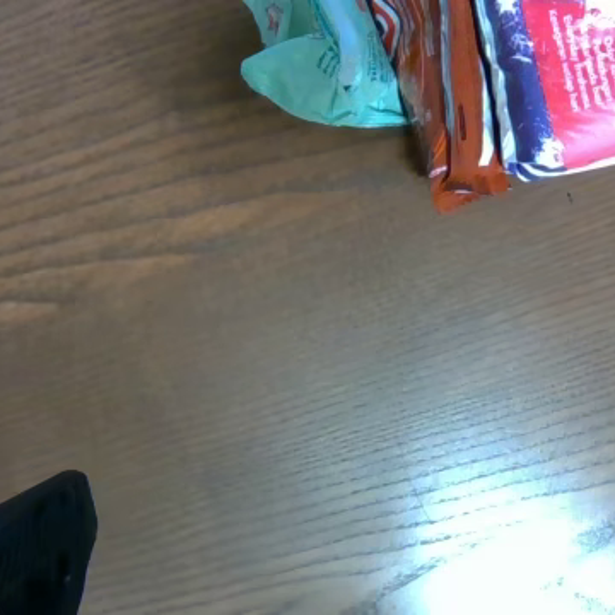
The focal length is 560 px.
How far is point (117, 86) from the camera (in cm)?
26.9
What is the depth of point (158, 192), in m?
0.271
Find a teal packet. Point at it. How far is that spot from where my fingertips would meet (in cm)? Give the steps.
Where the fingertips would meet: pixel (346, 504), depth: about 9.5 cm
Teal packet: pixel (320, 70), depth: about 22.4 cm
Forward = object depth - fingertip depth = 22.4 - 9.5 = 12.9 cm
Right of the fingertips: about -1.2 cm
Down from the fingertips: about -13.0 cm
Distance = sqrt(forward^2 + right^2 + down^2) = sqrt(12.9^2 + (-1.2)^2 + (-13.0)^2) = 18.4 cm
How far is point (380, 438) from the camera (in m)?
0.274
